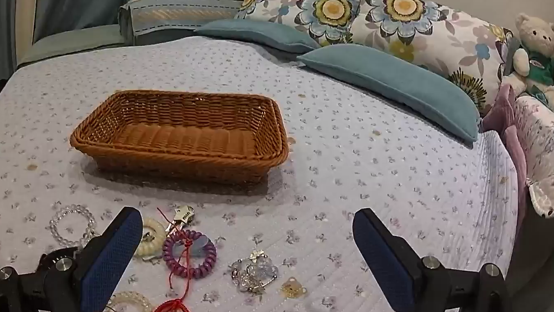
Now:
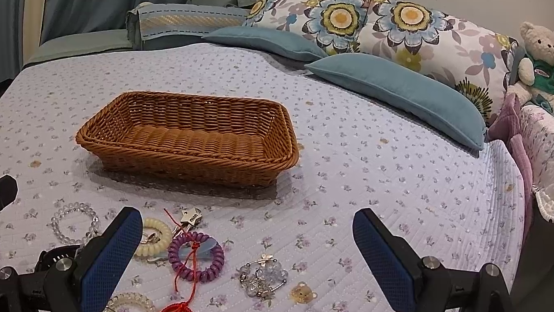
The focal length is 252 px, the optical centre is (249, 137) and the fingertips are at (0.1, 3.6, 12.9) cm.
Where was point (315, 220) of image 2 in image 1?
[305, 215]
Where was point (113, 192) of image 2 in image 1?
[108, 192]
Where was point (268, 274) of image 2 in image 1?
[259, 270]
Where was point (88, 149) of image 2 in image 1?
[82, 151]
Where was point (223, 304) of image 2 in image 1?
[216, 300]
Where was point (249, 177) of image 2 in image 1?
[240, 174]
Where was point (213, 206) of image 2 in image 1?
[205, 203]
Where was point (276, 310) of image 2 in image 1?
[267, 306]
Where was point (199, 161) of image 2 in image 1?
[191, 160]
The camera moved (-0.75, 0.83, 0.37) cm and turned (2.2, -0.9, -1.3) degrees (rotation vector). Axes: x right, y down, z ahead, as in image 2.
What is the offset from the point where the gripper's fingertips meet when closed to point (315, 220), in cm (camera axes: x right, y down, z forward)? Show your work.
Match in image 1: (305, 215)
Lens distortion: small
With the camera's turn undone = (305, 215) rotated by (-2.2, 0.9, 1.3) degrees = (308, 227)
Shift in x = 308 − 315 = -7 px, too small to triangulate
Depth by eye ≈ 27.1 cm
Right of the camera ≈ 7.5 cm
Down from the camera ≈ 9.5 cm
Offset = (right, down, depth) − fingertips = (7.5, 9.5, 27.1) − (0.1, 3.6, 12.9) = (7.4, 5.9, 14.2) cm
Between the fingers? no
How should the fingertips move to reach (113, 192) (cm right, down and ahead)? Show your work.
Match in image 1: (108, 192)
Lens distortion: too large to triangulate
Depth by eye ≈ 27.3 cm
Right of the camera ≈ -16.8 cm
Down from the camera ≈ 6.8 cm
Offset = (right, down, depth) − fingertips = (-16.8, 6.8, 27.3) − (0.1, 3.6, 12.9) = (-16.9, 3.2, 14.4) cm
Between the fingers? no
